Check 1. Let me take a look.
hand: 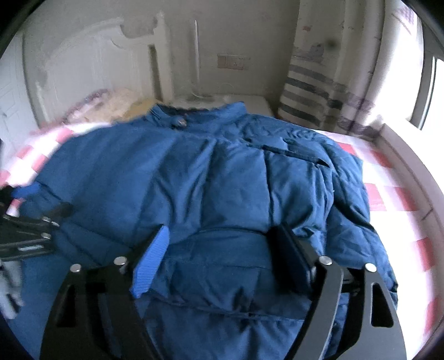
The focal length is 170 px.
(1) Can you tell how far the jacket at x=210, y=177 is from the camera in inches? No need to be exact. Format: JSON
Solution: {"estimate_in": 5}
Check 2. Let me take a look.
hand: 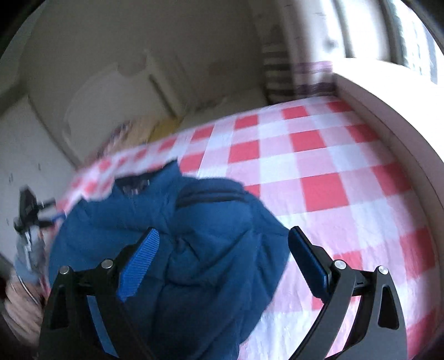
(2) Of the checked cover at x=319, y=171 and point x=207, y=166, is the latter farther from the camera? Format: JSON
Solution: {"estimate": true}
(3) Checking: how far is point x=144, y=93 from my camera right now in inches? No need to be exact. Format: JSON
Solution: {"estimate_in": 40}
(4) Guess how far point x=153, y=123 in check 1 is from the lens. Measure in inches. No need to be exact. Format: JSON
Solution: {"estimate_in": 11}
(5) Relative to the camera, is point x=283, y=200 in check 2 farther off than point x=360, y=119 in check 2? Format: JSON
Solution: {"estimate": false}
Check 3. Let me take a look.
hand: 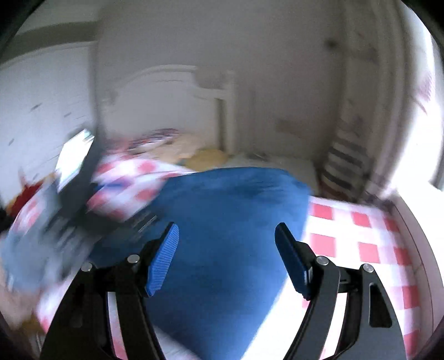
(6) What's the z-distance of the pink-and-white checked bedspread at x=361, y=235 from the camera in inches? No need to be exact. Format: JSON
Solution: {"estimate_in": 11}
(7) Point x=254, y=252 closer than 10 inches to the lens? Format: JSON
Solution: {"estimate": true}
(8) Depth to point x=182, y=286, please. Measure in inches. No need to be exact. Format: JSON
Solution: {"estimate_in": 6}
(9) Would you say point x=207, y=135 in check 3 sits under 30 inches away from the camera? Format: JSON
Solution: {"estimate": false}
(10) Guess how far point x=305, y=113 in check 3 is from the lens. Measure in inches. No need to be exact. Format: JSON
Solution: {"estimate_in": 36}
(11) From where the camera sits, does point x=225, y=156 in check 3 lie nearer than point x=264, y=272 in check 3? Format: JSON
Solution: {"estimate": false}
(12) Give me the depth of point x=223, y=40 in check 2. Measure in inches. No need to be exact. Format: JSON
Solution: {"estimate_in": 30}
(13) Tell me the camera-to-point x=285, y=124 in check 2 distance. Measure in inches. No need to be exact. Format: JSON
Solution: {"estimate_in": 13}
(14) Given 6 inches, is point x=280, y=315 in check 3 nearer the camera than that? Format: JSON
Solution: {"estimate": false}
